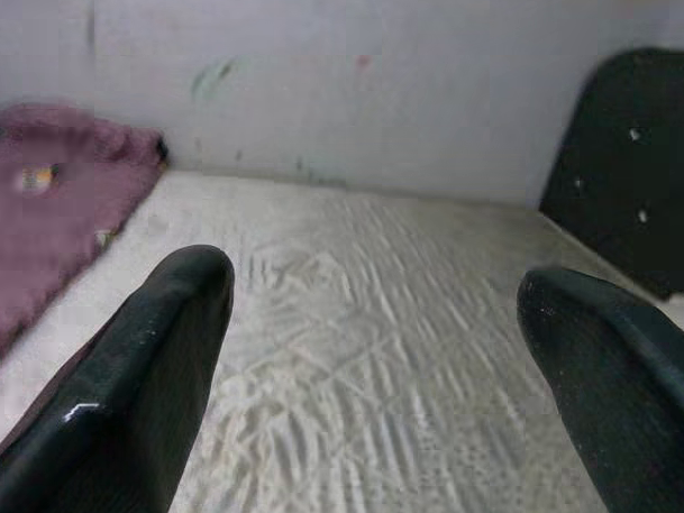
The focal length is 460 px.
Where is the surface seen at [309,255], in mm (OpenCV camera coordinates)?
(-73, -2, 1022)

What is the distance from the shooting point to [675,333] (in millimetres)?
67

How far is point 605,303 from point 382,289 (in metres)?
0.870

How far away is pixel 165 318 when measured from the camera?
0.070 m

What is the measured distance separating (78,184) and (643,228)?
1.401 meters

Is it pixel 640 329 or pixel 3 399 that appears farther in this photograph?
pixel 3 399

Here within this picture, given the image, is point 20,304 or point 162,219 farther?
point 162,219

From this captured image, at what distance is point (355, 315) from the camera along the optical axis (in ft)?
2.762

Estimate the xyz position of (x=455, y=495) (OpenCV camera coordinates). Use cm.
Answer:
(13.5, 28.6, 54.5)

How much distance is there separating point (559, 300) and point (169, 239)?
0.996 metres

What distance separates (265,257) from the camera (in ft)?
3.221

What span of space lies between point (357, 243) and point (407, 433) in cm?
56.9

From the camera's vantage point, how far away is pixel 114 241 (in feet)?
3.109

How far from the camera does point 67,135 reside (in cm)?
122.2

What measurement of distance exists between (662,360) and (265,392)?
63.0 cm

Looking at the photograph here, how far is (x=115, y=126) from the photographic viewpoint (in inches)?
48.92

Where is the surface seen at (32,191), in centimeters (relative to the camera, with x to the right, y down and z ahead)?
(-69.1, -14.5, 102.5)

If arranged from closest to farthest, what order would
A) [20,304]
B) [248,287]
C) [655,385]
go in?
[655,385] < [20,304] < [248,287]

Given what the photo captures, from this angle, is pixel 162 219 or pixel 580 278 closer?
pixel 580 278

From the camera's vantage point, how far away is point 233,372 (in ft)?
2.205

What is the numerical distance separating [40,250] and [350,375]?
1.979 ft

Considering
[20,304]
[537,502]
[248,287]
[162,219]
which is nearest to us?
[537,502]

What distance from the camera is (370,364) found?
0.731 m
